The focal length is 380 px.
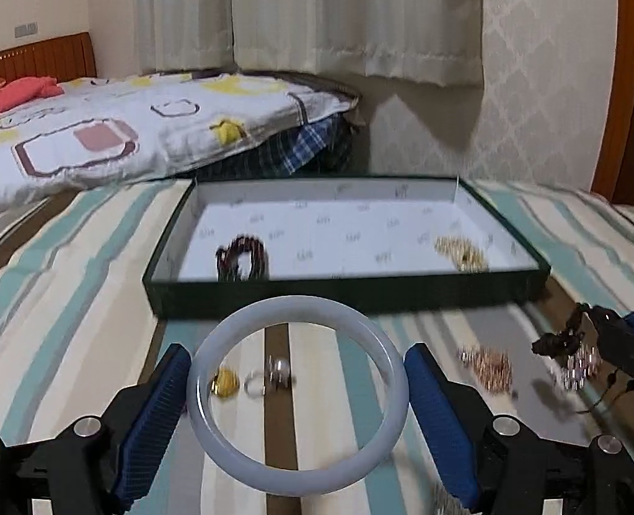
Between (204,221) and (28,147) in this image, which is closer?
(204,221)

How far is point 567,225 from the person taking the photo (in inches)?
16.98

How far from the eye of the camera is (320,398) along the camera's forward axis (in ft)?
0.712

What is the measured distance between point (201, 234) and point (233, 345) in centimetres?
27.8

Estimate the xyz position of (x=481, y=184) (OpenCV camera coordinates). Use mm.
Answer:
(278, -121, 593)

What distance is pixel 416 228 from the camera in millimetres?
406

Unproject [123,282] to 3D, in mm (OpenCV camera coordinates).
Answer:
(-170, 22, 306)

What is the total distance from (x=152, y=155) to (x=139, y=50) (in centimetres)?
126.7

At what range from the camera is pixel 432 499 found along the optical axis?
158 mm

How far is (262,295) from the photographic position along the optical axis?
265 mm

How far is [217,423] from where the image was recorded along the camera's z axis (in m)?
0.197

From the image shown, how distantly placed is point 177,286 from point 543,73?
934 millimetres

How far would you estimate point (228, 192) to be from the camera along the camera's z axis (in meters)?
0.438

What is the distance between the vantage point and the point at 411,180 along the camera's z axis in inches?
17.84

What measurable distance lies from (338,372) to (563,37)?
92.9 centimetres

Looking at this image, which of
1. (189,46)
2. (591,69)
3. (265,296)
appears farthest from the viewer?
(189,46)

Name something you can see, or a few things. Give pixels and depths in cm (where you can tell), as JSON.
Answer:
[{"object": "ring", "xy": [277, 372]}, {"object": "rose-gold brooch", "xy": [488, 366], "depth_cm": 23.0}, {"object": "gold charm", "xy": [224, 384], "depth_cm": 21.6}, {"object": "folded quilt", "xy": [51, 152], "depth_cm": 59.0}, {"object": "green tray", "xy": [342, 291]}, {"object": "pale white bangle", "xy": [299, 477]}]

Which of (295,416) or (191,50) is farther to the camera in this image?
(191,50)
